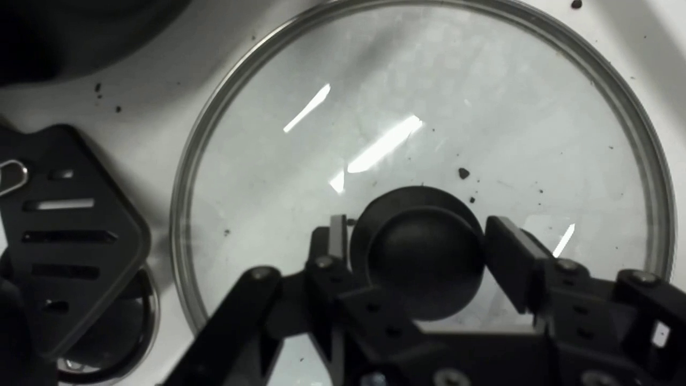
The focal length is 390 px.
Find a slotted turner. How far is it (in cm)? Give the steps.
Pixel: (69, 254)
Endpoints: (75, 130), (75, 343)
Apparent span = 343 − 130 = 213 px
Physical span ≈ 11.4 cm
Distance = focal length × physical span / apparent span = 390 × 11.4 / 213 = 20.9 cm
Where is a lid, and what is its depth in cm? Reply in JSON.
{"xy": [428, 161], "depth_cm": 21.3}
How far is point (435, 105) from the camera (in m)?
0.21
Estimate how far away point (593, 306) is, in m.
0.10
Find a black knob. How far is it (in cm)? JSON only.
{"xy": [426, 263], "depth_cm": 15.2}
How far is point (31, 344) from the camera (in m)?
0.19
